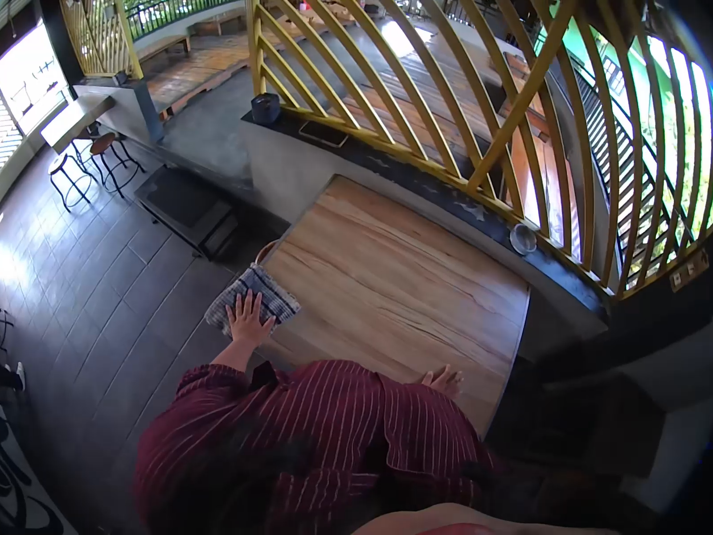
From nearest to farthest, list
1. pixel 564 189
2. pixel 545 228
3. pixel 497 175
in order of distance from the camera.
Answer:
pixel 564 189 < pixel 545 228 < pixel 497 175

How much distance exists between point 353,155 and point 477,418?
0.92m

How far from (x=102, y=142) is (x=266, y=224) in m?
1.68

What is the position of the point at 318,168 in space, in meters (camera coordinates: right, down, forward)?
(-0.139, -0.373, 0.980)

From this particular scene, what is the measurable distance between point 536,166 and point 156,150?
7.467 feet

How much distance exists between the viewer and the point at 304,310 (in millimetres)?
692

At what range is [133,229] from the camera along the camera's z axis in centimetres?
157.4

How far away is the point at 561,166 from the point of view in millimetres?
611

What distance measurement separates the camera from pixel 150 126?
4.450ft

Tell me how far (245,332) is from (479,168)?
0.83 m

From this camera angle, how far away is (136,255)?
58.99 inches

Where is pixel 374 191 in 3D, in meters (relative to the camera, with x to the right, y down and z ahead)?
(0.064, -0.255, 0.895)

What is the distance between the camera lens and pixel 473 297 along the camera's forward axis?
2.650 feet

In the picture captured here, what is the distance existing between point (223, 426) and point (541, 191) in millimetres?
976

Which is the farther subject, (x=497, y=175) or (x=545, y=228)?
(x=497, y=175)

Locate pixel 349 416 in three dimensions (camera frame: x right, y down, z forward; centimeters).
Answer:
(-0.4, 14.3, 23.6)

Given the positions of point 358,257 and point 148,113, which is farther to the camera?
point 148,113

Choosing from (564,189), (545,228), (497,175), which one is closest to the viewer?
(564,189)

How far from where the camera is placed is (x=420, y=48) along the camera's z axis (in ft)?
1.80

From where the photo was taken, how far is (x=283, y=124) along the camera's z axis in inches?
35.57

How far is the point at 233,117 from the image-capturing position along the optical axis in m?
1.52

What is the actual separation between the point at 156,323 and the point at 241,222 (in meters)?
0.84
